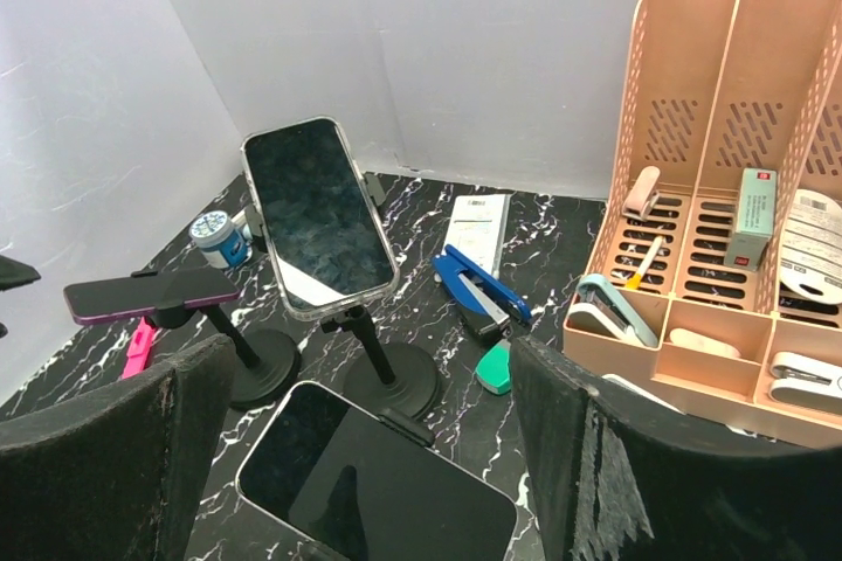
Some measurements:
Compute the lateral displacement of the phone at pixel (335, 265) from the center of the fingertips. Answer in a sentence.
The sideways correction needed to align the end effector with the phone at pixel (335, 265) is 2.9 cm left.
How far away does the phone at pixel (335, 265) sit from the point where this was shot? Answer in a sentence.
The camera is separated from the phone at pixel (335, 265) by 32.3 cm.
